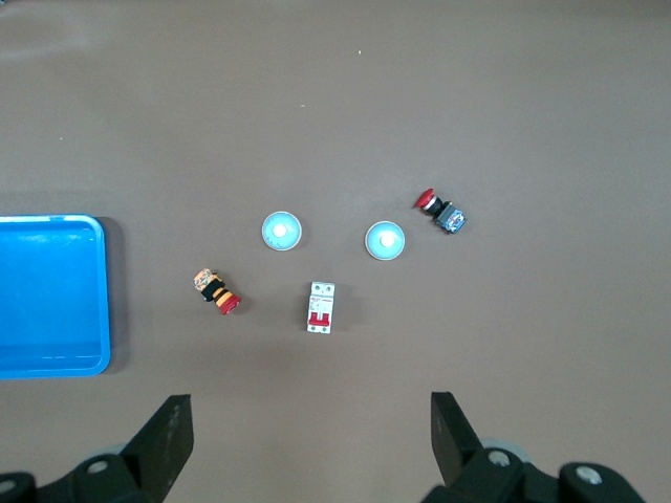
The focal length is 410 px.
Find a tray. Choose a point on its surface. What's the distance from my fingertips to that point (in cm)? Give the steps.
Where the fingertips would meet: at (311, 400), depth: about 16.4 cm
Tray: at (55, 311), depth: about 67.5 cm
Ahead = object depth - fingertip depth = 67.5 - 16.4 = 51.1 cm
Right of the fingertips: about -46.4 cm
Down from the fingertips: about 3.9 cm
Distance = sqrt(ahead^2 + right^2 + down^2) = sqrt(51.1^2 + (-46.4)^2 + 3.9^2) = 69.1 cm
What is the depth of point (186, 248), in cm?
67.2
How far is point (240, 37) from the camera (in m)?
0.659
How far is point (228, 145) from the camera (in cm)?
66.6
